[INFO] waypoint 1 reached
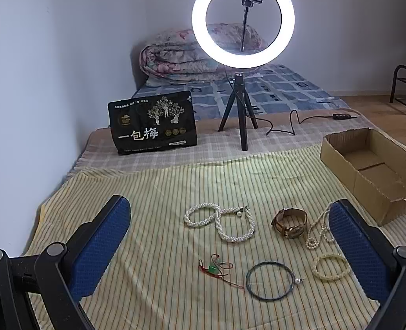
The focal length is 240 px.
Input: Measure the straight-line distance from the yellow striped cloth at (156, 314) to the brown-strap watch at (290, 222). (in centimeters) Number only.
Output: 26.8
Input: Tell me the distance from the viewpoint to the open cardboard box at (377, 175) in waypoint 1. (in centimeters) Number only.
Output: 44.5
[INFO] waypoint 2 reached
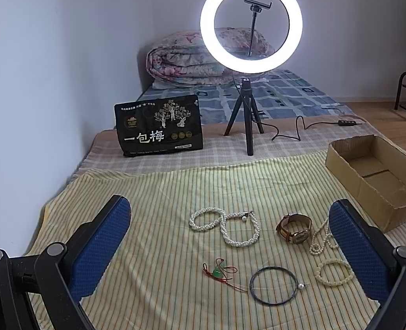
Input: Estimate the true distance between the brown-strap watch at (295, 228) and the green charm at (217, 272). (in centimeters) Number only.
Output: 15.7
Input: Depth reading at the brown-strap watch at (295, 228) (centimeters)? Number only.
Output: 39.8
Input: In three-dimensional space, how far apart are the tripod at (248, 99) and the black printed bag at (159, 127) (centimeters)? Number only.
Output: 24.9
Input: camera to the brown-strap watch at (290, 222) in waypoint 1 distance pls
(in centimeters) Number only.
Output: 39.9
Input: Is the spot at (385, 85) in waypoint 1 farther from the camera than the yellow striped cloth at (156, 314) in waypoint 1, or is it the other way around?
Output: spot at (385, 85) in waypoint 1
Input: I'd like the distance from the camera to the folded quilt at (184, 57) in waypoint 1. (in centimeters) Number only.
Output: 123.2
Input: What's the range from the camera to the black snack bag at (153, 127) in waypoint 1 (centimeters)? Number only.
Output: 63.5
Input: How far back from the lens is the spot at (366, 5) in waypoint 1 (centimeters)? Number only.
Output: 137.0
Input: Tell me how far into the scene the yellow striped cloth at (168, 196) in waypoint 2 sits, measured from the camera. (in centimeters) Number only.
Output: 50.3
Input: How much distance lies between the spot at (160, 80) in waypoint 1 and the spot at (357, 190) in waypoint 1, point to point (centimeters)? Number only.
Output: 116.1
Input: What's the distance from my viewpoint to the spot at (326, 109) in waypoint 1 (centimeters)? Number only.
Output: 84.9
